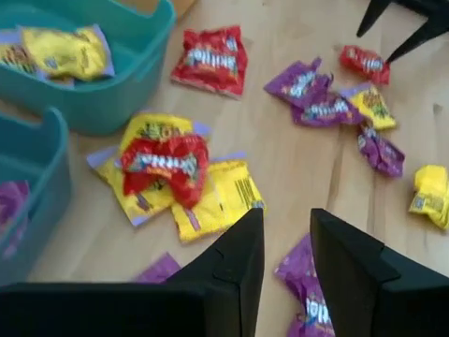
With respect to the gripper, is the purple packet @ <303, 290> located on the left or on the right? Right, that's it.
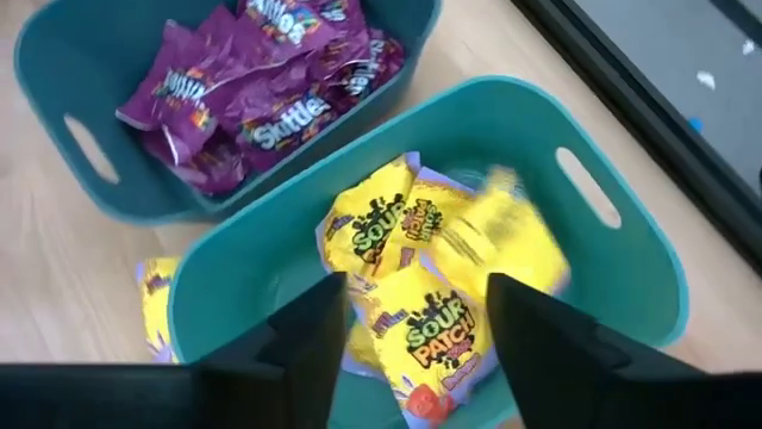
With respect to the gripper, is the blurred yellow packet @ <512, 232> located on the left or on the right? Right, that's it.
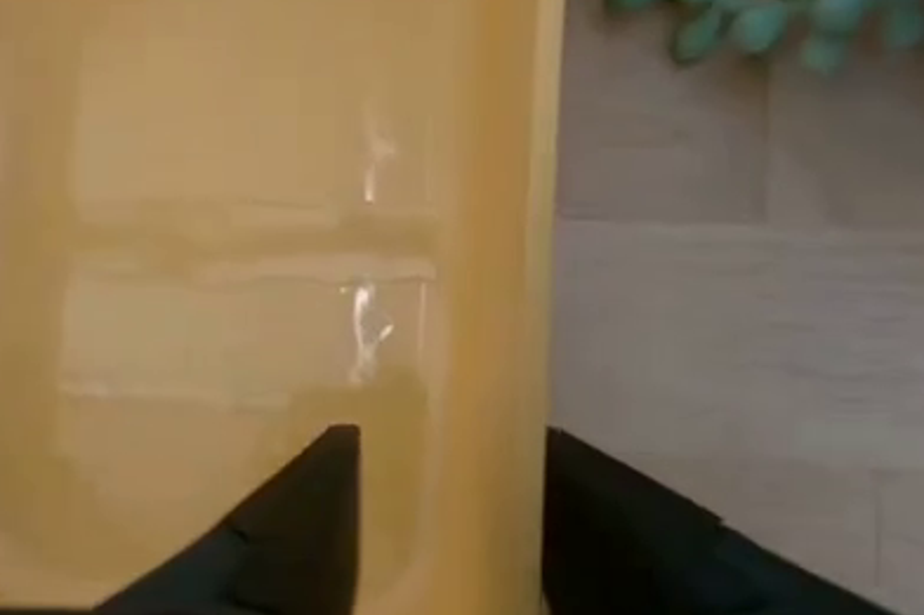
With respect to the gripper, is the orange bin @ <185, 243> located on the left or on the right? Left, that's it.
